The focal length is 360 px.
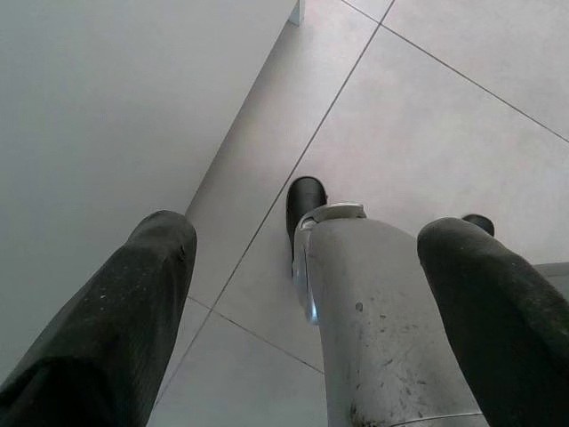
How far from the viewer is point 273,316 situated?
25.49 inches

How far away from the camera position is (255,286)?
64.0cm

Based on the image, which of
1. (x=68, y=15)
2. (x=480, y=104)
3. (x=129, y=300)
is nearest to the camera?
(x=129, y=300)

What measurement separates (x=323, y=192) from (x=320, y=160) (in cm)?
5.4

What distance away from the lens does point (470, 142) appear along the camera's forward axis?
0.592 meters

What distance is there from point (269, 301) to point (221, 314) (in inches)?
3.53

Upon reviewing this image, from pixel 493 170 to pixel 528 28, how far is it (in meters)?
0.223

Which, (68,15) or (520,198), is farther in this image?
(520,198)

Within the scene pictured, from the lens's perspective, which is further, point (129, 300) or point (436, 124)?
point (436, 124)

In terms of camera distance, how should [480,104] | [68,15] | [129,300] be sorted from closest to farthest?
[129,300] < [68,15] < [480,104]

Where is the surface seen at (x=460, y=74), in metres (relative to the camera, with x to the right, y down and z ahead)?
(0.277, -0.222, 0.580)

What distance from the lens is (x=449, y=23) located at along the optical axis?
567 millimetres

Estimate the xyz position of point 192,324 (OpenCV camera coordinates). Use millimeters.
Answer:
(-172, 202, 653)

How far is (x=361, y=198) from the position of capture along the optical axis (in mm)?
618

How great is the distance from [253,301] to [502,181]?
469mm

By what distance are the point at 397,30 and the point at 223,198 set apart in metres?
0.391

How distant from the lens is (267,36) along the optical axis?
0.533 meters

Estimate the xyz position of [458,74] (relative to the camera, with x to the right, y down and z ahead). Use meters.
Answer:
(0.274, -0.221, 0.578)

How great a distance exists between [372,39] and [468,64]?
0.524ft

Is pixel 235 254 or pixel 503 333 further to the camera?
pixel 235 254

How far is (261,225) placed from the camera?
0.626 metres

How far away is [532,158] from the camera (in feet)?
1.945

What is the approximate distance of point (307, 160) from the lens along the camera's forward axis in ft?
1.995
